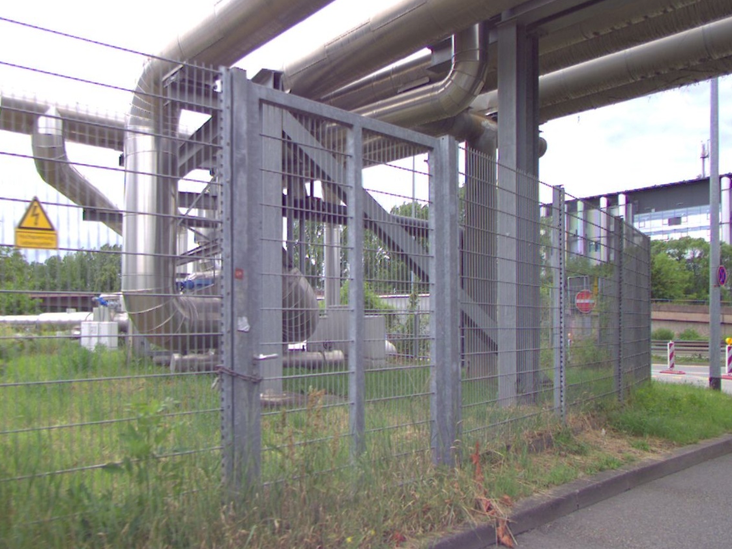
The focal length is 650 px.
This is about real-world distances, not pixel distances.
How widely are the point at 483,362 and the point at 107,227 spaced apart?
896 centimetres

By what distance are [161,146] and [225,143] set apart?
34 cm

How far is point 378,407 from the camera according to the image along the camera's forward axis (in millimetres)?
7696

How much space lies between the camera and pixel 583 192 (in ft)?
26.0

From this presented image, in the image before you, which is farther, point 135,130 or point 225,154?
point 225,154

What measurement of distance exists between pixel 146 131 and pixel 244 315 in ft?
3.58

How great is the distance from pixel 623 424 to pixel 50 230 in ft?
23.6

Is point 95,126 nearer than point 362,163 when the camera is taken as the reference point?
Yes

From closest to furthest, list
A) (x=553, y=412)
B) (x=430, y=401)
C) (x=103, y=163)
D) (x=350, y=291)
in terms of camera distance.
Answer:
(x=103, y=163) < (x=350, y=291) < (x=553, y=412) < (x=430, y=401)

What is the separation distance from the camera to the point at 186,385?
31.0 feet

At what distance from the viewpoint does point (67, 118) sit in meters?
2.92

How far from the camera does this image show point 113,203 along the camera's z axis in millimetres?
3042

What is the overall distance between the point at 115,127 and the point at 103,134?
0.33 feet

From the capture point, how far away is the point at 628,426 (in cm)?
805

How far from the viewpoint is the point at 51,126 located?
2831 mm

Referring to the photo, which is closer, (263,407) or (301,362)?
(263,407)

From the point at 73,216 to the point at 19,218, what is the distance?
0.24 meters

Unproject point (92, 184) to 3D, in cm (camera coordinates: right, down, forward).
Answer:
(-131, -42, 297)

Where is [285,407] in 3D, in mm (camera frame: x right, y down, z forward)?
(-939, 1480, 7371)

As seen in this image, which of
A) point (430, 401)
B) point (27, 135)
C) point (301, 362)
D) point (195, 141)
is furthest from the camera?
point (301, 362)

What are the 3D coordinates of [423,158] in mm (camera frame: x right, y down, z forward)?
(398, -810, 4913)

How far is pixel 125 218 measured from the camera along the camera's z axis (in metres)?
3.00

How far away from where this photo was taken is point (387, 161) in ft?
15.3
